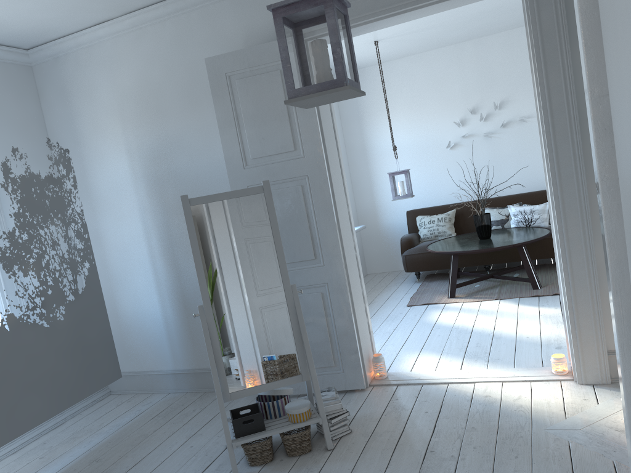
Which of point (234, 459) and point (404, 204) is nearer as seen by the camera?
point (234, 459)

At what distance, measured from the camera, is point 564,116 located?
298cm

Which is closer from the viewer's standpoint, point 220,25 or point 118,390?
point 220,25

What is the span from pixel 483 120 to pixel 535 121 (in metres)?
0.61

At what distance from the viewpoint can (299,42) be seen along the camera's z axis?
1775mm

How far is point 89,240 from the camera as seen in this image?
395cm

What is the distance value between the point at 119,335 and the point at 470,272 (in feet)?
12.6

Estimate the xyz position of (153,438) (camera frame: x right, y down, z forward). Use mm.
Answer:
(-1052, 1242, 3540)

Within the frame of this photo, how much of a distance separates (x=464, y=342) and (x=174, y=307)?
2.27 meters

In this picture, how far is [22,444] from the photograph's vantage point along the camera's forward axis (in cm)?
379

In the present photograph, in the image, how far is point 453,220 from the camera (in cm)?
688

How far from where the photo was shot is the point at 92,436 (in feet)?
12.3

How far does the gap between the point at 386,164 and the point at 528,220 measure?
204 centimetres

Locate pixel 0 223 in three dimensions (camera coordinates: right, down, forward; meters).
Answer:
(-2.23, -0.16, 3.87)

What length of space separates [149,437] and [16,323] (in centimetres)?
110

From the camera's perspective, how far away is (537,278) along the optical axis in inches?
212

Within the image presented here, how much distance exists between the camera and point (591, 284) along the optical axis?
10.1 ft

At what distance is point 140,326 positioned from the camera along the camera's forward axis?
4378 millimetres

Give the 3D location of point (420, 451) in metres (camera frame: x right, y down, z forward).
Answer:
(0.53, 1.04, 2.78)

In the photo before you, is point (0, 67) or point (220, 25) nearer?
point (220, 25)

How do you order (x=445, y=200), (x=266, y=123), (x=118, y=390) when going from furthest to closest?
(x=445, y=200) > (x=118, y=390) > (x=266, y=123)

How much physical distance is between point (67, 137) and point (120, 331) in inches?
63.0

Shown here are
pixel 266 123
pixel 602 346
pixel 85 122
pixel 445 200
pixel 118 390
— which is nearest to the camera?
pixel 602 346
